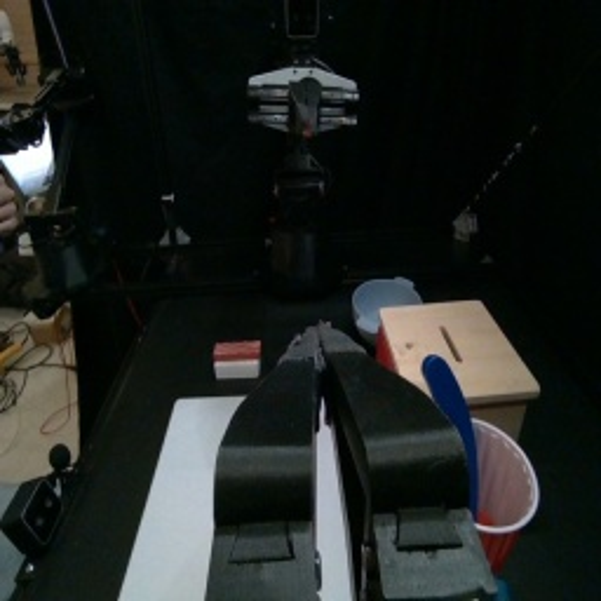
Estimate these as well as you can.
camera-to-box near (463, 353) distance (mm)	453
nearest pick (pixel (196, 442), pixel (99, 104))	pixel (196, 442)
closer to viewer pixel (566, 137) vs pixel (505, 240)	pixel (566, 137)
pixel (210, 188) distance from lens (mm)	910
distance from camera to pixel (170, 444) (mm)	518
